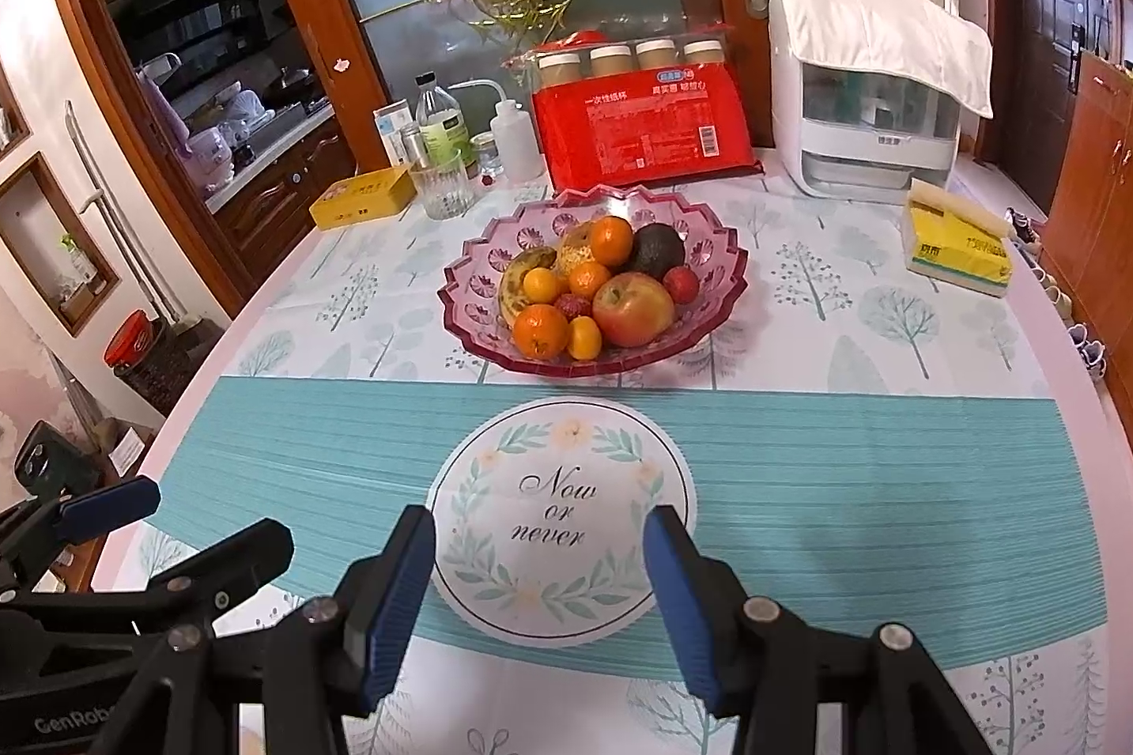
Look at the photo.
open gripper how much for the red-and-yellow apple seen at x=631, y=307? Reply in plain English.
6.3 centimeters wide.

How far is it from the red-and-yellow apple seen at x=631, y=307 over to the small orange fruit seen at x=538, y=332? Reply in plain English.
Straight line: 7.8 centimeters.

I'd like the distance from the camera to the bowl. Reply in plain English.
It's 41.7 centimeters away.

